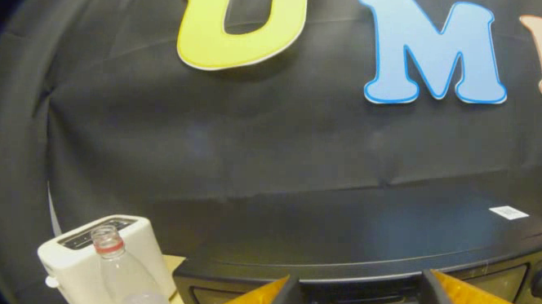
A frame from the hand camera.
From the viewpoint of this photo, point column 498, row 255 is 113 mm away.
Point column 202, row 187 lies at a distance from point column 386, row 270 of about 453 mm.
Of point column 386, row 270 and point column 303, row 119, the more distant from the viewpoint is point column 303, row 119.
Between point column 261, row 21 and point column 245, row 242, the distance is 511 mm.
Between point column 160, row 83 and point column 245, row 242, the lens is nearest to point column 245, row 242.
The depth at point column 261, row 21 is 519 mm.
